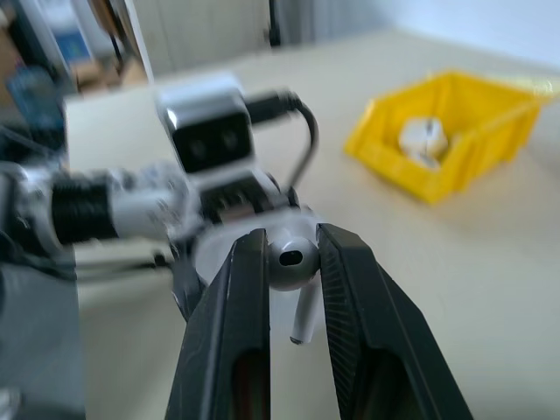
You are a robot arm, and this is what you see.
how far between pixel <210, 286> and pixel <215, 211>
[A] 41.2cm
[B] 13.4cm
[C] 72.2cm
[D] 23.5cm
B
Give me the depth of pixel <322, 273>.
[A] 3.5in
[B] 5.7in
A
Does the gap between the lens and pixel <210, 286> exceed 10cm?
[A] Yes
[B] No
B
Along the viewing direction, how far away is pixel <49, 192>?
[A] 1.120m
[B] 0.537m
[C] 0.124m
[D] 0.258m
D
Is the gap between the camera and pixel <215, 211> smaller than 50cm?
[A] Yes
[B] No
A
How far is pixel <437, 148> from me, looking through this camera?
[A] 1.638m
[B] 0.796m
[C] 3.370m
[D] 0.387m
D
